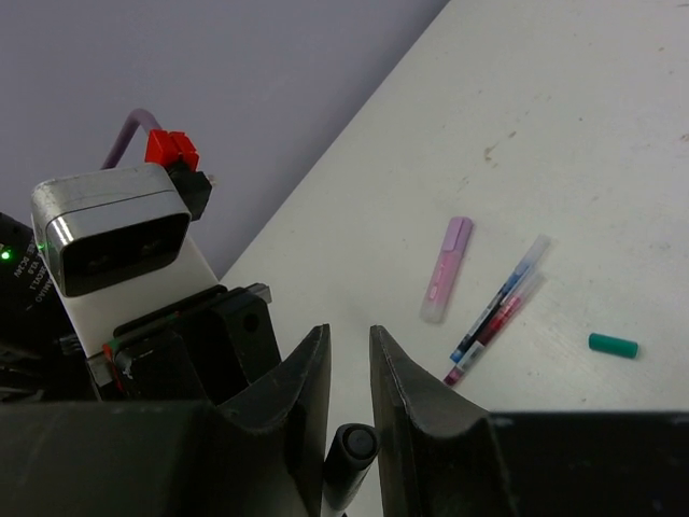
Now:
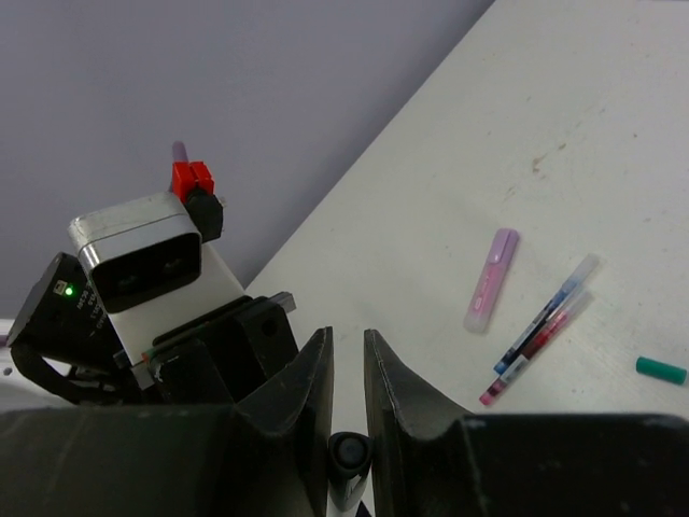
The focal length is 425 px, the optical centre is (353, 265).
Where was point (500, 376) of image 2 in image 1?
[456, 364]
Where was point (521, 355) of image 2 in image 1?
[477, 342]
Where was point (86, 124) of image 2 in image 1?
[26, 124]
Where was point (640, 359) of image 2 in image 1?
[592, 335]
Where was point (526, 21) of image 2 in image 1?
[476, 19]
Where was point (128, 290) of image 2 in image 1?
moved
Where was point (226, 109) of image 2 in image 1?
[178, 110]
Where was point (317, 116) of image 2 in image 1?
[273, 118]
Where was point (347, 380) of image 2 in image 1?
hidden
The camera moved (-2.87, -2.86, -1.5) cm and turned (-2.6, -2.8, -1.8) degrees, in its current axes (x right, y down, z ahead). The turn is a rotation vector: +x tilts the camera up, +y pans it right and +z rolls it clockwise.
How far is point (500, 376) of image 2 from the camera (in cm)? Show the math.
Same point in image 1: (456, 364)
Lens distortion: small
Corrected for the turn = (456, 364) rotated by (2.6, 2.8, 1.8) degrees = (474, 349)
Parallax in y = 349 - 376 = -27 px
Pixels from centre = 349 - 265 = 84 px
Depth = (focal length * move down - pixels from centre * move ahead) / parallax = (425 * (-2.86) - 84 * (-1.5)) / (-27) = (-1215.5 - (-126)) / (-27) = -1089.5 / (-27) = 40.4 cm
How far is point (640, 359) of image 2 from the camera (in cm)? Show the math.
Same point in image 1: (592, 335)
Lens distortion: small
Corrected for the turn = (592, 335) rotated by (2.6, 2.8, 1.8) degrees = (616, 325)
Parallax in y = 325 - 359 = -34 px
Pixels from centre = 325 - 265 = 60 px
Depth = (focal length * move down - pixels from centre * move ahead) / parallax = (425 * (-2.86) - 60 * (-1.5)) / (-34) = (-1215.5 - (-90)) / (-34) = -1125.5 / (-34) = 33.1 cm
